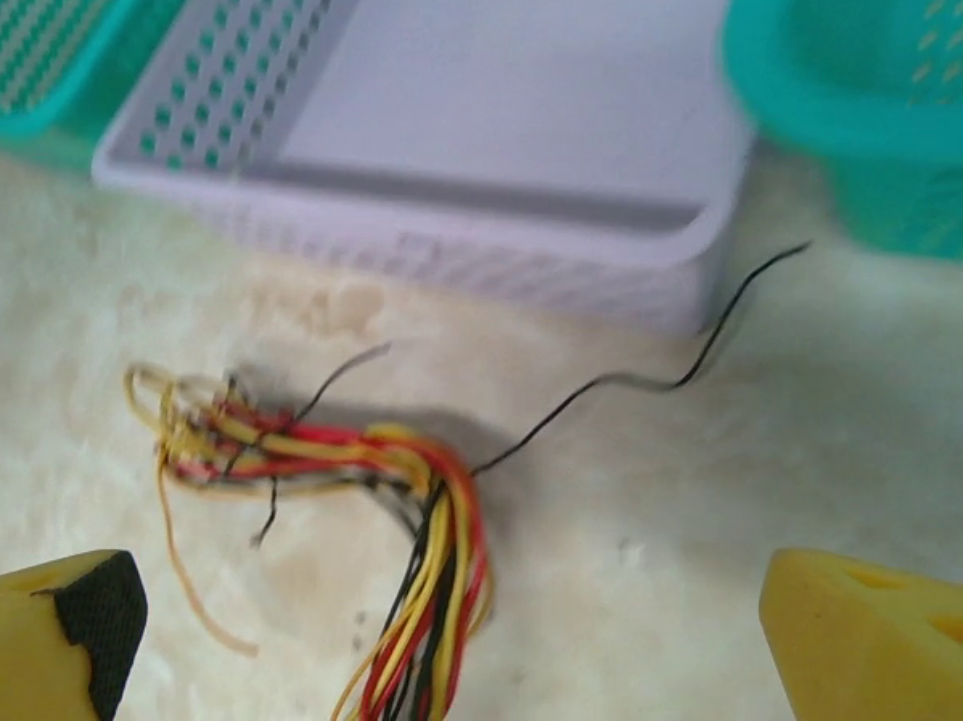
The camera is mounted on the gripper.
**From the wrist camera view, how far is the teal basket @ (843, 39) from the fingertips (centimetres)?**
19.8 cm away.

